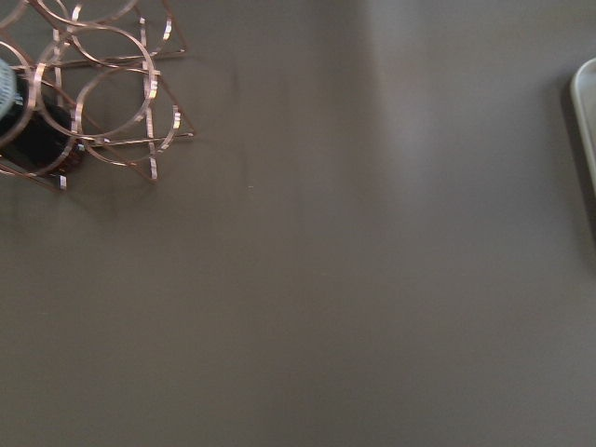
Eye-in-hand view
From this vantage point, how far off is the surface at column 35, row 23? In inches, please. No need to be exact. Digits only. 16
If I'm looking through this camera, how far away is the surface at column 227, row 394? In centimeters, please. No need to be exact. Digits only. 36
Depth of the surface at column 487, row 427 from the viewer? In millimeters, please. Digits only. 374
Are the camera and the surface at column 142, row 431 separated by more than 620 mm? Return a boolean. False
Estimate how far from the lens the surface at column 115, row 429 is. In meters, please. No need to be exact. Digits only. 0.35
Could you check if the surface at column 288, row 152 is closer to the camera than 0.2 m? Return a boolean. False
